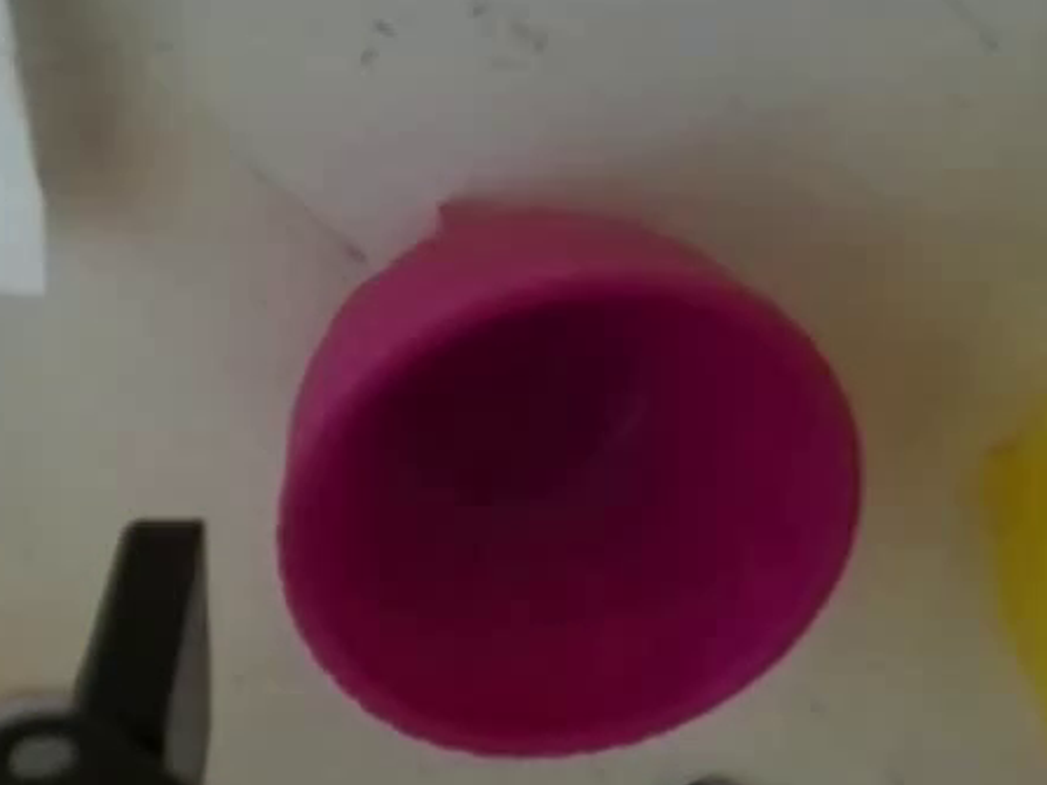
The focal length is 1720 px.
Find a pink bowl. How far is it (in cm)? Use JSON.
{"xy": [577, 451], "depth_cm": 20.4}
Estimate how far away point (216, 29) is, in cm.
17.6
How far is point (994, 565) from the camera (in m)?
0.219
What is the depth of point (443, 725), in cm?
19.0
